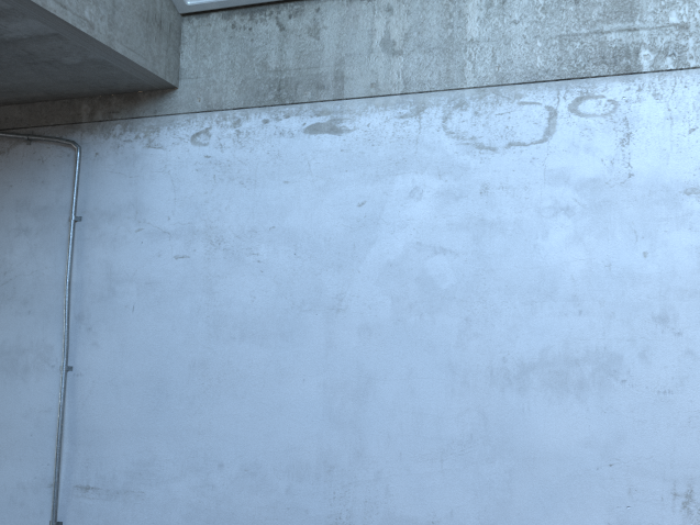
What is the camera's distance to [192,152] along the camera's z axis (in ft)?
14.3

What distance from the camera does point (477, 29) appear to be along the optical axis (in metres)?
3.98

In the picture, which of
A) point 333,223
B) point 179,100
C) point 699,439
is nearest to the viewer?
point 699,439

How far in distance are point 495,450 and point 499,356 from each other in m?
0.36

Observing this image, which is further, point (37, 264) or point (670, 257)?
point (37, 264)

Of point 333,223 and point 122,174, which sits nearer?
point 333,223

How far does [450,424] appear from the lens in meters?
3.81

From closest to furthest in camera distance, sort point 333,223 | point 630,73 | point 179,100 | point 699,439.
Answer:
1. point 699,439
2. point 630,73
3. point 333,223
4. point 179,100

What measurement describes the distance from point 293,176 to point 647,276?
149 centimetres

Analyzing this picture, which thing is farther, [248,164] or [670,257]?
[248,164]

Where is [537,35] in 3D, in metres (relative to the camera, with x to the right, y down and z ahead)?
(0.74, -0.90, 3.89)

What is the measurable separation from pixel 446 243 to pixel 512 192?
323 millimetres

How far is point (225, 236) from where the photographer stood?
4.24 meters

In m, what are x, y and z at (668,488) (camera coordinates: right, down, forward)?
(1.13, 0.80, 3.52)

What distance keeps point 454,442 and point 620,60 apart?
5.22 feet

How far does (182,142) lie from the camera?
438 cm

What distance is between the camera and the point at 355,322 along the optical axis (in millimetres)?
3990

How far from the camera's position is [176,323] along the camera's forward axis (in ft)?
14.0

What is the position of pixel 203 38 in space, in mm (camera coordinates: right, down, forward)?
(-667, -1020, 4413)

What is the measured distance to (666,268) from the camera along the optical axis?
11.9 feet

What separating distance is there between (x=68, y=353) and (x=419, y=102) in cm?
196

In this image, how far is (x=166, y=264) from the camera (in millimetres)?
4325

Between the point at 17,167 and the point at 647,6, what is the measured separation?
294 cm
